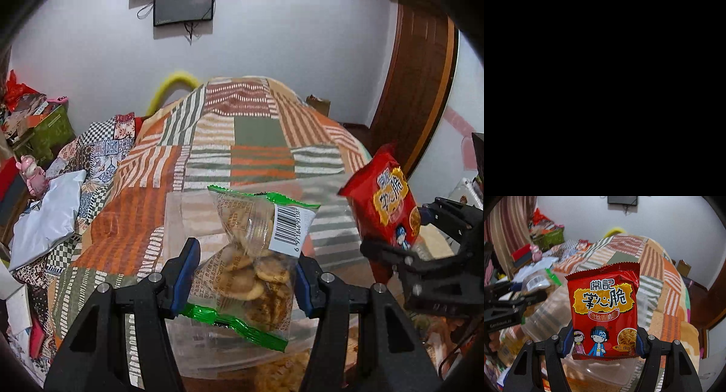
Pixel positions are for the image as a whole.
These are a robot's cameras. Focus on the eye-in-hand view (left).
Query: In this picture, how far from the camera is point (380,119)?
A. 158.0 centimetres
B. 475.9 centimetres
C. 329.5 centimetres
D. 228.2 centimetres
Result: A.
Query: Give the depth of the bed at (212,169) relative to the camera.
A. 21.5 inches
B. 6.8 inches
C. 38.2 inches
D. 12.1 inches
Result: D.
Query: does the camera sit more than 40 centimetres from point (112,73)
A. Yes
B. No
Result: A.
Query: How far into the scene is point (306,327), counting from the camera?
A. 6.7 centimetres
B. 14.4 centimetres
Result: B.
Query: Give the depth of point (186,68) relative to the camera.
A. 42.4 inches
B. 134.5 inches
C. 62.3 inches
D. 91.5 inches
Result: A.
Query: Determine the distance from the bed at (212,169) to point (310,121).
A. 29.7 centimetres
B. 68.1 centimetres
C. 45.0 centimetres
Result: A.
